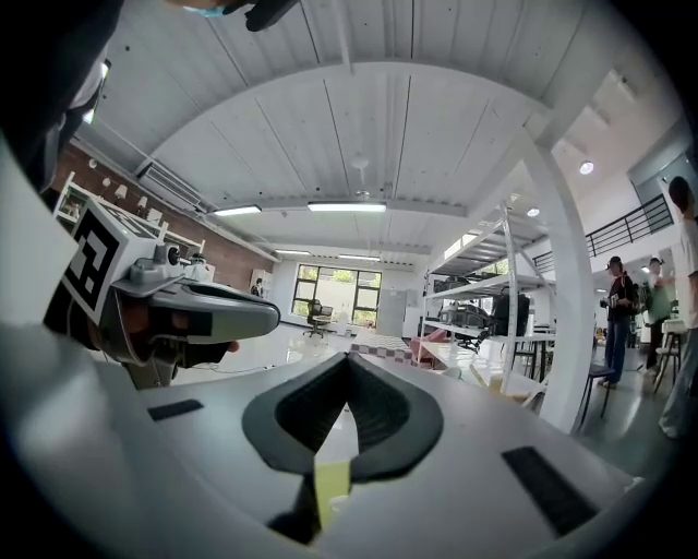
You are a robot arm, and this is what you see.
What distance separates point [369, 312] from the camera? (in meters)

5.10 m.

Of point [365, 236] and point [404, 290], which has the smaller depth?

Point [365, 236].

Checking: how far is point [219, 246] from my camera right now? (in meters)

3.97 m.

